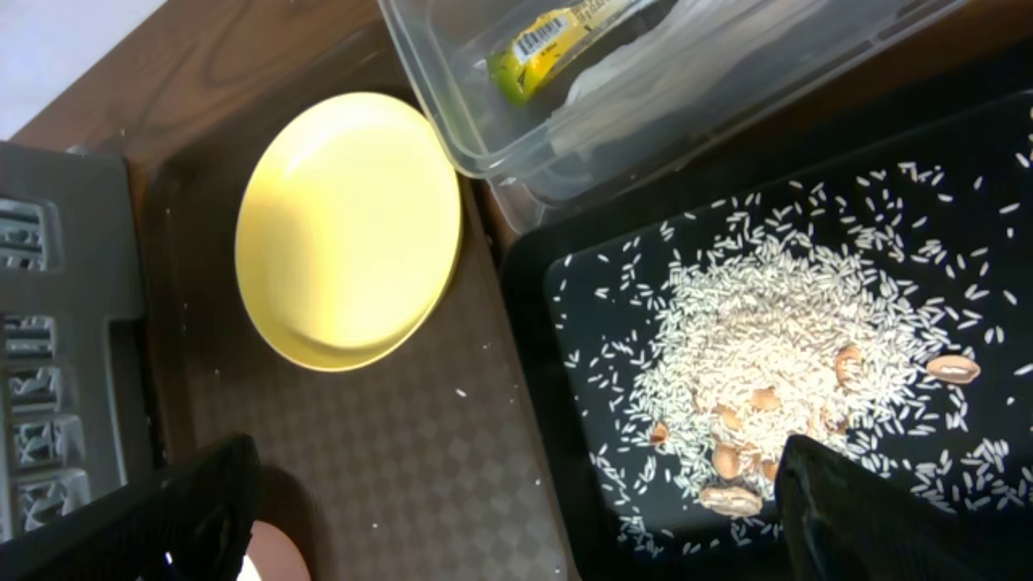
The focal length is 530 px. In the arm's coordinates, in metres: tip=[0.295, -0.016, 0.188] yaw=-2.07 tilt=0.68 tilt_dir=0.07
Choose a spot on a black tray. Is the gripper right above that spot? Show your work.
Black tray: pixel (974, 142)
Where the gripper would land: (661, 400)
Offset right in the image ≈ 0.138 m
Offset up in the image ≈ 0.116 m
Image right, in the arm's axes = (cos(yaw), sin(yaw)) = (cos(-2.07), sin(-2.07)) = (-0.479, -0.878)
Image up, in the arm's axes = (-sin(yaw), cos(yaw)) = (0.878, -0.479)
Move = offset right × image right + offset up × image up = 0.138 × (-0.479, -0.878) + 0.116 × (0.878, -0.479) = (0.036, -0.177) m
Target = tip + move = (0.295, -0.016) + (0.036, -0.177) = (0.331, -0.193) m
Length of the move = √(0.036² + (-0.177)²) = 0.181 m
Lined up (within 0.02 m)? 0.181 ≥ 0.02, so no
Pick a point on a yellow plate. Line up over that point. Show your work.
Yellow plate: pixel (349, 223)
Where the gripper would land: (661, 400)
Offset right in the image ≈ -0.202 m
Offset up in the image ≈ 0.111 m
Image right, in the arm's axes = (cos(yaw), sin(yaw)) = (cos(-2.07), sin(-2.07)) = (-0.479, -0.878)
Image up, in the arm's axes = (-sin(yaw), cos(yaw)) = (0.878, -0.479)
Move = offset right × image right + offset up × image up = -0.202 × (-0.479, -0.878) + 0.111 × (0.878, -0.479) = (0.194, 0.124) m
Target = tip + move = (0.295, -0.016) + (0.194, 0.124) = (0.489, 0.108) m
Length of the move = √(0.194² + 0.124²) = 0.230 m
Already lined up (within 0.02 m)? 0.230 ≥ 0.02, so no
